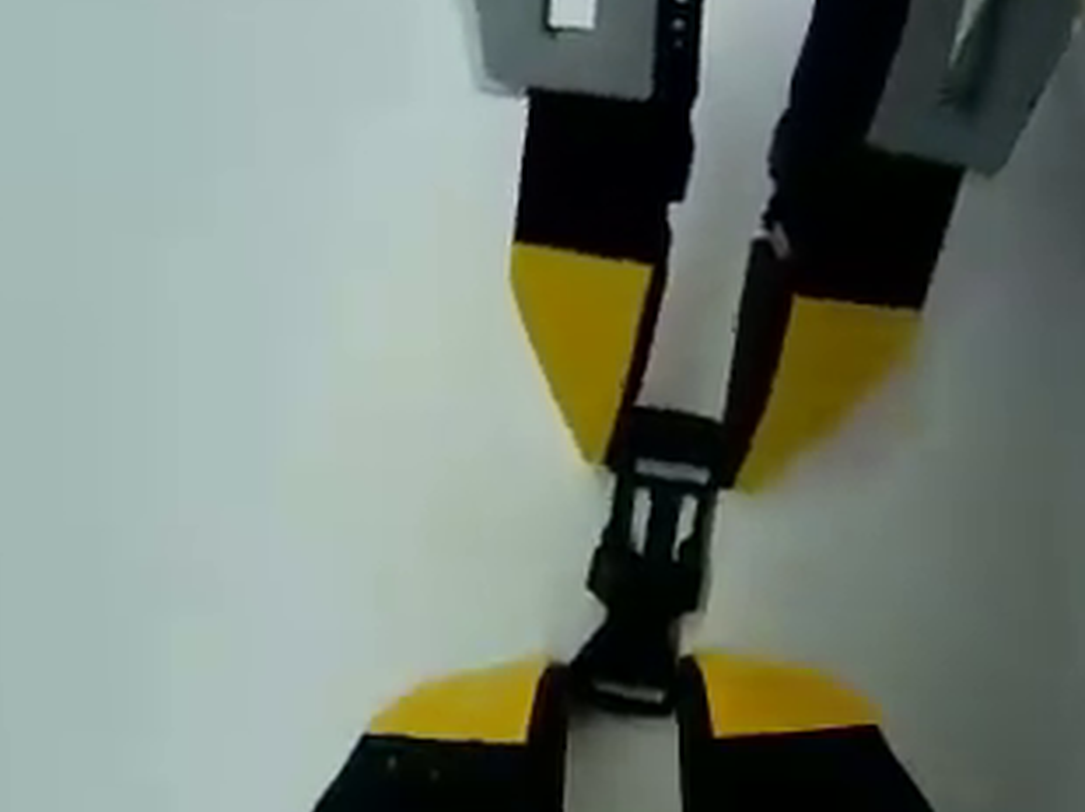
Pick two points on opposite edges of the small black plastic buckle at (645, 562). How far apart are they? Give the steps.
Real span: about 2.1 cm
Opposite edges: (592, 553), (706, 573)
Span in pixels = sqrt((706 - 592)^2 + (573 - 553)^2) = 116 px
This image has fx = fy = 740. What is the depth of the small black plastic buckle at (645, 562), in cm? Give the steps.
Depth = focal length * real span / span in pixels = 740 * 2.1 / 116 = 13.4 cm
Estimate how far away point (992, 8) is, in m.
0.083
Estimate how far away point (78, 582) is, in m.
0.129
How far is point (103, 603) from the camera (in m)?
0.128
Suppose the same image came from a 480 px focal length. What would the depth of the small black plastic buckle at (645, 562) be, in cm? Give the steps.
Depth = focal length * real span / span in pixels = 480 * 2.1 / 116 = 8.7 cm
